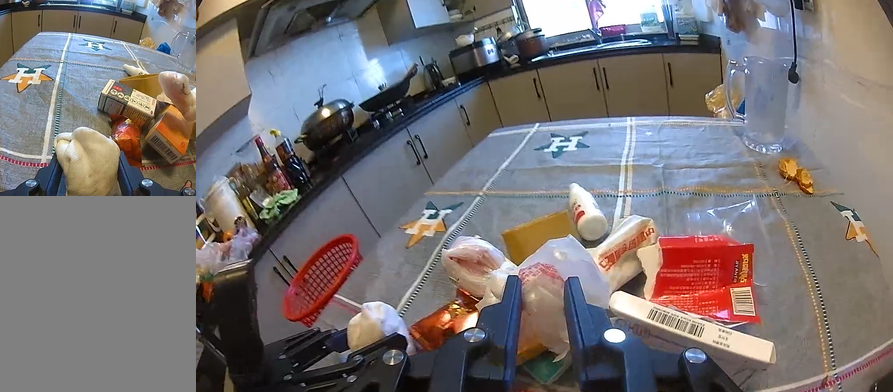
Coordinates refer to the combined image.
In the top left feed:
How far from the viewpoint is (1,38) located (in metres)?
1.108

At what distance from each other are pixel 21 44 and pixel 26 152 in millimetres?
1648

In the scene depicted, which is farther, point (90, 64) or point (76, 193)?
point (90, 64)

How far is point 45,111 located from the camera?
0.190m

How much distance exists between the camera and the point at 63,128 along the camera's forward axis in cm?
17.4

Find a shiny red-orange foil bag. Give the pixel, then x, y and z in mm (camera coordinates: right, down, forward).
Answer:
(126,139), at (30, 42, 144)

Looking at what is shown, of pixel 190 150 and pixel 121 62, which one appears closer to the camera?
pixel 190 150

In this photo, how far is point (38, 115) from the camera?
18.1 centimetres

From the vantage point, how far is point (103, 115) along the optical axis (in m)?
0.207

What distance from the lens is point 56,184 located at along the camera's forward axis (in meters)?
0.079

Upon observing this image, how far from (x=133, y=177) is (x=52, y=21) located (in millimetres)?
1583

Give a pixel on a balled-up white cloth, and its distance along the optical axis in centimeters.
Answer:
[90, 165], 8.7 centimeters

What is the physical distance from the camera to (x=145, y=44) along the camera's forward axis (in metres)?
0.962

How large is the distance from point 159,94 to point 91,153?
17.9cm

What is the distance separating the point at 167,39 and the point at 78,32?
34.85 inches

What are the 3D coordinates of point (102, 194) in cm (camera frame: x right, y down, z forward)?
(0.4, 6.4, 8.3)

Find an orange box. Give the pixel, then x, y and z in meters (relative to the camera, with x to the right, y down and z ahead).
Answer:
[169, 135], at (0.079, 0.038, 0.143)

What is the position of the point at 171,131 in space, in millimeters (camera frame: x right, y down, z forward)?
(85, 35, 149)

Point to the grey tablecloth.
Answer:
(19, 113)

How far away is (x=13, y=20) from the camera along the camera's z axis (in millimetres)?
1219

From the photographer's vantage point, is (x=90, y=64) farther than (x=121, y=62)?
No
